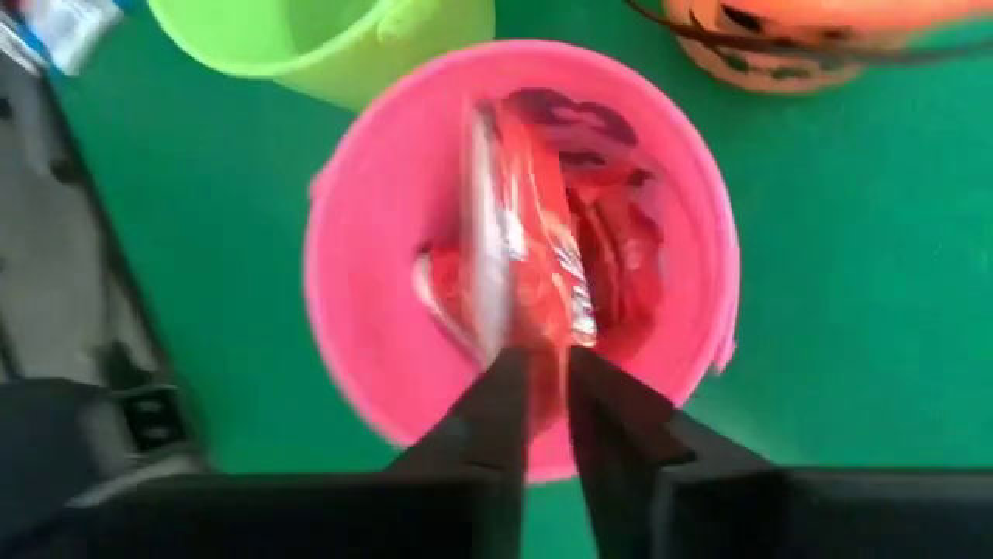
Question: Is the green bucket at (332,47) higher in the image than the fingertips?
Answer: Yes.

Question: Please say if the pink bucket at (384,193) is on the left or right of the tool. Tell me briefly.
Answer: For the pink bucket at (384,193), it's left.

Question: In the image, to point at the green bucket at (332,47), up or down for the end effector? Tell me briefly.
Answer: Shift up.

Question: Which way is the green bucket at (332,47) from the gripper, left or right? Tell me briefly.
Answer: My answer: left.

